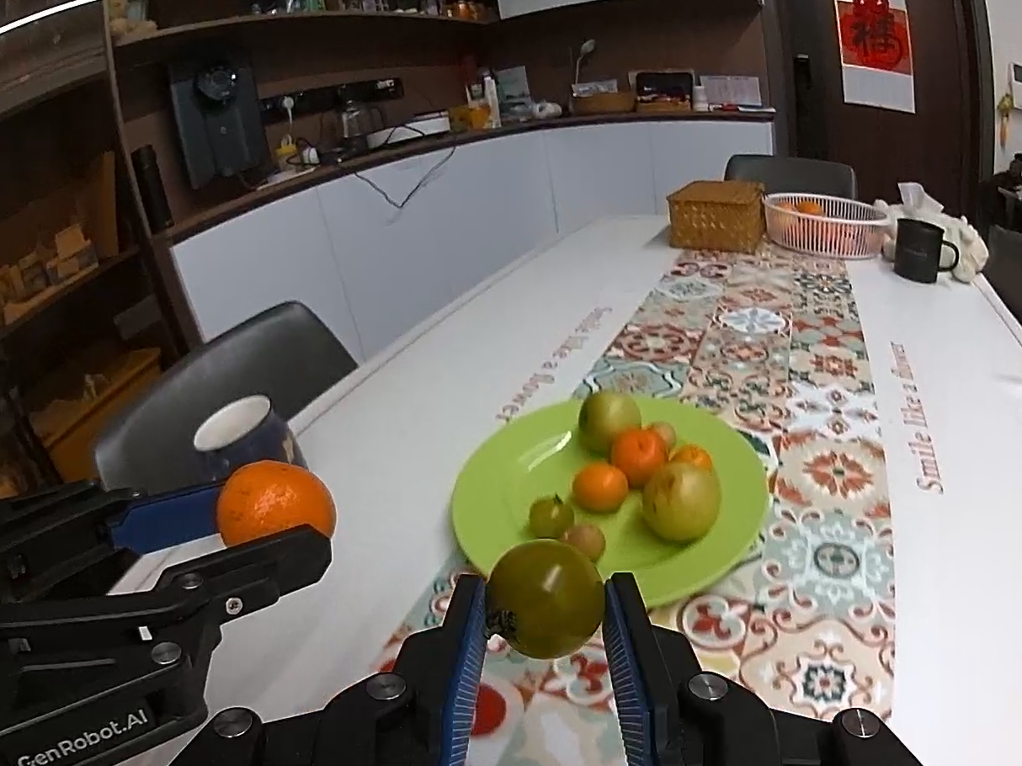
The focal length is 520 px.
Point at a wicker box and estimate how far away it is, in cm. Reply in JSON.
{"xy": [707, 213], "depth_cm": 79.5}
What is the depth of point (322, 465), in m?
0.458
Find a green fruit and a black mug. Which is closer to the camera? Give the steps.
Green fruit: pixel (544, 593), depth ≈ 10.4 cm
Black mug: pixel (918, 240), depth ≈ 62.5 cm
Depths: 10.4 < 62.5
Closer: green fruit
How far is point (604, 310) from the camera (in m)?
0.654
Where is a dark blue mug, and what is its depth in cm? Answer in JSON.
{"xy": [221, 429], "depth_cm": 39.0}
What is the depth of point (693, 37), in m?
1.526
